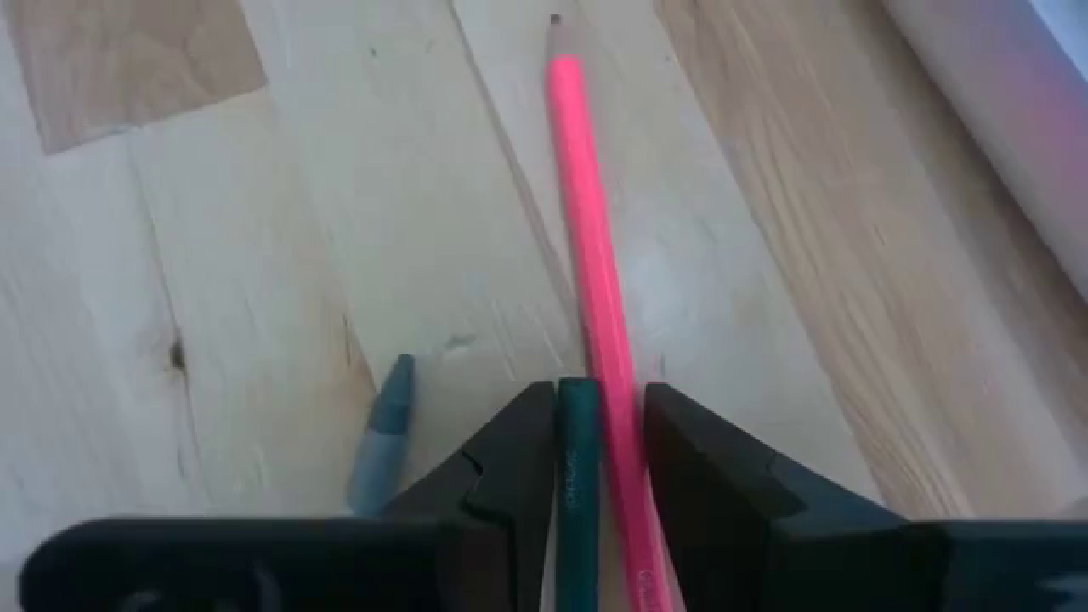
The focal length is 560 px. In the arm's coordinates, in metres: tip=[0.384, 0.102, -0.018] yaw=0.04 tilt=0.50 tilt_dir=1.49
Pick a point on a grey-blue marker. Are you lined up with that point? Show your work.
Grey-blue marker: pixel (383, 432)
Spot straight below the gripper: (598, 405)
Offset right in the image ≈ -0.041 m
Offset up in the image ≈ -0.005 m
Image right, in the arm's axes = (cos(yaw), sin(yaw)) = (cos(0.04), sin(0.04)) = (0.999, 0.040)
Image up, in the arm's axes = (-sin(yaw), cos(yaw)) = (-0.040, 0.999)
Move = offset right · image right + offset up · image up = -0.041 · (0.999, 0.040) + (-0.005) · (-0.040, 0.999) = (-0.041, -0.007) m
Goal = tip + move = (0.384, 0.102) + (-0.041, -0.007) = (0.343, 0.095) m
Distance to move = √((-0.041)² + (-0.007)²) = 0.042 m
Lined up (within 0.02 m)? 0.042 ≥ 0.02, so no
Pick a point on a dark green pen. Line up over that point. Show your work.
Dark green pen: pixel (578, 458)
Spot straight below the gripper: (598, 405)
Offset right in the image ≈ -0.004 m
Offset up in the image ≈ -0.010 m
Image right, in the arm's axes = (cos(yaw), sin(yaw)) = (cos(0.04), sin(0.04)) = (0.999, 0.040)
Image up, in the arm's axes = (-sin(yaw), cos(yaw)) = (-0.040, 0.999)
Move = offset right · image right + offset up · image up = -0.004 · (0.999, 0.040) + (-0.010) · (-0.040, 0.999) = (-0.004, -0.010) m
Goal = tip + move = (0.384, 0.102) + (-0.004, -0.010) = (0.380, 0.092) m
Distance to move = √((-0.004)² + (-0.010)²) = 0.011 m
Lined up before moving (within 0.02 m)? 0.011 < 0.02, so yes
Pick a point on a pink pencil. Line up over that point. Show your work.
Pink pencil: pixel (592, 271)
Spot straight below the gripper: (598, 405)
Offset right in the image ≈ -0.002 m
Offset up in the image ≈ 0.026 m
Image right, in the arm's axes = (cos(yaw), sin(yaw)) = (cos(0.04), sin(0.04)) = (0.999, 0.040)
Image up, in the arm's axes = (-sin(yaw), cos(yaw)) = (-0.040, 0.999)
Move = offset right · image right + offset up · image up = -0.002 · (0.999, 0.040) + 0.026 · (-0.040, 0.999) = (-0.003, 0.026) m
Goal = tip + move = (0.384, 0.102) + (-0.003, 0.026) = (0.381, 0.128) m
Distance to move = √((-0.003)² + 0.026²) = 0.026 m
Lined up before moving (within 0.02 m)? 0.026 ≥ 0.02, so no
